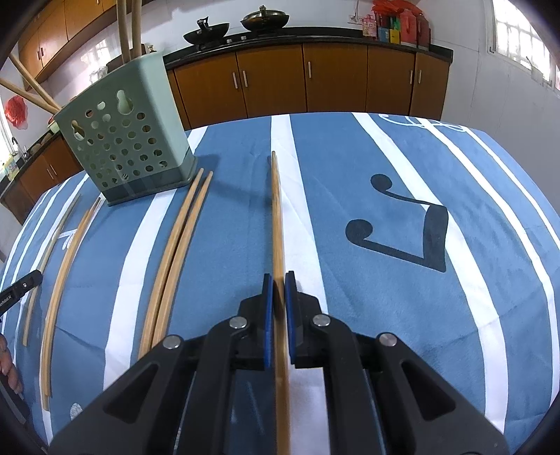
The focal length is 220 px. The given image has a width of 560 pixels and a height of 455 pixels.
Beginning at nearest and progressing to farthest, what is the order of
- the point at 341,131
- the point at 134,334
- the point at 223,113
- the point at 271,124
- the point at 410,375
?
the point at 410,375
the point at 134,334
the point at 341,131
the point at 271,124
the point at 223,113

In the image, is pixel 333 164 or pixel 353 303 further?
pixel 333 164

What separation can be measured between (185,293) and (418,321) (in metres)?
0.152

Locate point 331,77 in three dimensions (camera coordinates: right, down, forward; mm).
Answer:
(318, -920, 1047)

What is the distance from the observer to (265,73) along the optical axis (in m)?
1.012

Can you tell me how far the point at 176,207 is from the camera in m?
0.190

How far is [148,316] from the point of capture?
116 mm

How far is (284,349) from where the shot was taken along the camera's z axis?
0.104 metres

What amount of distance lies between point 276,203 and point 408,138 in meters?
0.228

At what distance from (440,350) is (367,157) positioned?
0.652ft

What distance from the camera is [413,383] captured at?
44 millimetres

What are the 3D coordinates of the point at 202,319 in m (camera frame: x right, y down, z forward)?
(-0.047, 0.057, 0.119)

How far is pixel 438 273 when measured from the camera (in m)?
0.119

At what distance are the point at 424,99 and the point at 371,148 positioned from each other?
157.4cm

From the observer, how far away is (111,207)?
0.210 metres

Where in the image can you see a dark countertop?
(315, 40)

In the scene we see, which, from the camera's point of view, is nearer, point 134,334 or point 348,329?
point 348,329

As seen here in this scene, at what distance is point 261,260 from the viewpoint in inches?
5.66
